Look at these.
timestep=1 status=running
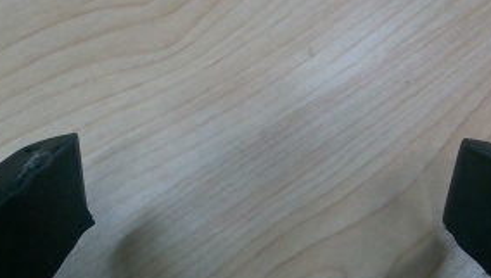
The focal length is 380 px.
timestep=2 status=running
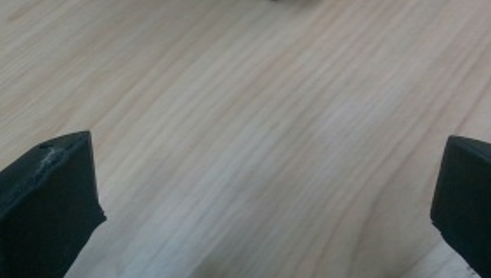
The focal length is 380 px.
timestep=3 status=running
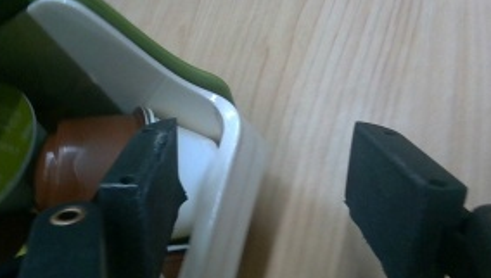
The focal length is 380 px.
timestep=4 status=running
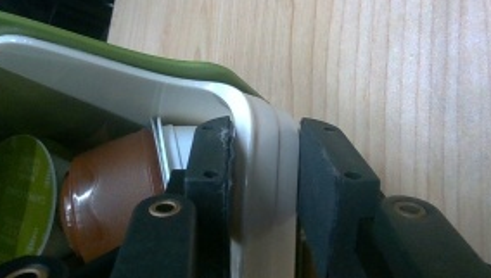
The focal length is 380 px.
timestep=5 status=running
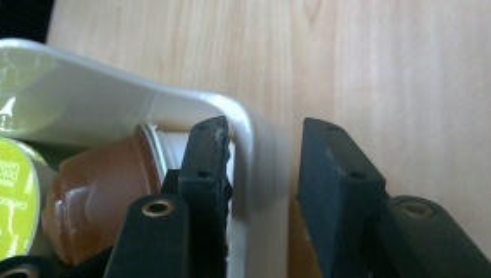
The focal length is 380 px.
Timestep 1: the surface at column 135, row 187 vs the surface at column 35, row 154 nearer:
surface at column 35, row 154
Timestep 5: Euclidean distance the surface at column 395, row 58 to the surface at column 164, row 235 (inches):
4.3
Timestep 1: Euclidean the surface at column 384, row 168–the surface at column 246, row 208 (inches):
1.7
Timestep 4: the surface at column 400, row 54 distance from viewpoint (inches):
5.4
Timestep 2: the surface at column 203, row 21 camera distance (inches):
7.1
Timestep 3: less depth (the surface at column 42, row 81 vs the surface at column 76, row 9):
surface at column 76, row 9
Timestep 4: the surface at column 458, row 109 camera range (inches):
4.6
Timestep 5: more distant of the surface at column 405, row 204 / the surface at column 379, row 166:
surface at column 379, row 166
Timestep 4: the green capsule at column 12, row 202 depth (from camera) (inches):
4.4
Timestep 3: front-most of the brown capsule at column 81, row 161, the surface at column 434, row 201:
surface at column 434, row 201
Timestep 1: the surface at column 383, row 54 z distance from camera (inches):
5.1
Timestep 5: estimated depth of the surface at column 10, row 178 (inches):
4.3
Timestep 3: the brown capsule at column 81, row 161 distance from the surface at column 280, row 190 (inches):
3.7
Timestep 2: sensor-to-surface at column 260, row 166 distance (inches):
5.4
